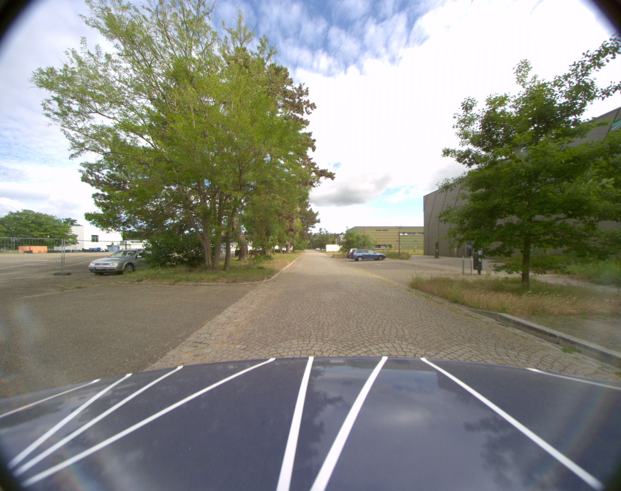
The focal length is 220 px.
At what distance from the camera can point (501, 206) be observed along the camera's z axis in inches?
238

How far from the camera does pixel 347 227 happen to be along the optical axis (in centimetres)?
3900

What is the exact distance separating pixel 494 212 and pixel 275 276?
33.5ft

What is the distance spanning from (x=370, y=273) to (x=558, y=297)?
9541 millimetres

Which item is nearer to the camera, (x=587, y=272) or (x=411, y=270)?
(x=587, y=272)

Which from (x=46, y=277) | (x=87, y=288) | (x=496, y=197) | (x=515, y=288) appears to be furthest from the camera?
(x=46, y=277)

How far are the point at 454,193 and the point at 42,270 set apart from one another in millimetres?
25517

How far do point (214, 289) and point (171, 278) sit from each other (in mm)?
2563

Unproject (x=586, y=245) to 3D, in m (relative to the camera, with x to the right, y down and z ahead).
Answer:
(8.12, -0.08, 6.44)

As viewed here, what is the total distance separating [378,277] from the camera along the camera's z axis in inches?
525

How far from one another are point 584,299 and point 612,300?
105 cm

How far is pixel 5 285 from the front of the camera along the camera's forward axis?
31.0 ft

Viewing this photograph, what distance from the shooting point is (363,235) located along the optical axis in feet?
247

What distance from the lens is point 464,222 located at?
7907mm

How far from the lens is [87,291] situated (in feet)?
28.6

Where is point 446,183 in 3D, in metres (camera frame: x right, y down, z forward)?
(4.40, -2.11, 7.14)

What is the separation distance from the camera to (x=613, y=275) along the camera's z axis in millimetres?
8749

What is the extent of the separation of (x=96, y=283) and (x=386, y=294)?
43.1 feet

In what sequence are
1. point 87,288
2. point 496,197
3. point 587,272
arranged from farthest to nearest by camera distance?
point 587,272, point 87,288, point 496,197

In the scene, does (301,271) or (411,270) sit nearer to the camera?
(301,271)

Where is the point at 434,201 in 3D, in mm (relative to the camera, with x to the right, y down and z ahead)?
(18935, -7210, 33741)

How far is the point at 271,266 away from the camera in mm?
16812

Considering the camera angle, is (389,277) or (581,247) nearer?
(581,247)
